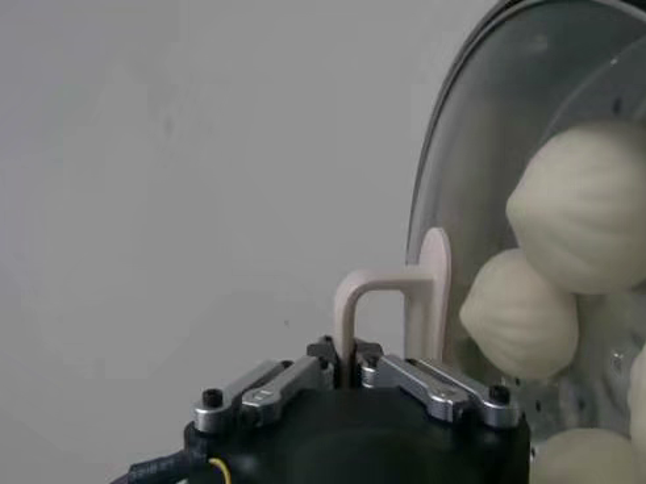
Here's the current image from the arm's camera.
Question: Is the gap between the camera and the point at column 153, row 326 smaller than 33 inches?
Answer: yep

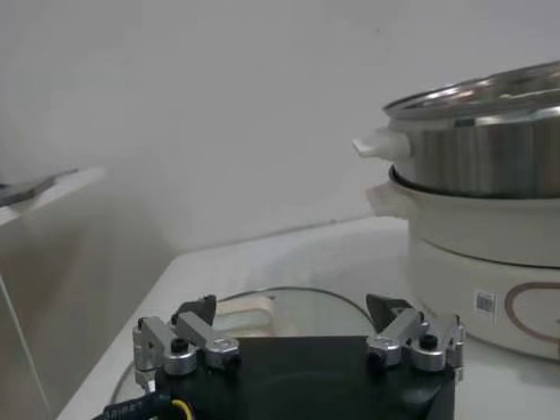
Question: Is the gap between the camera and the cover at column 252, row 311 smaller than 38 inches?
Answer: yep

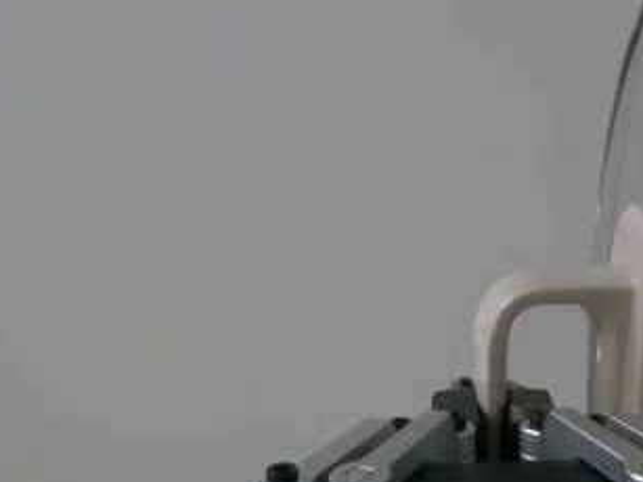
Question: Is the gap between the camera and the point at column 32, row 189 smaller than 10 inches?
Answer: nope

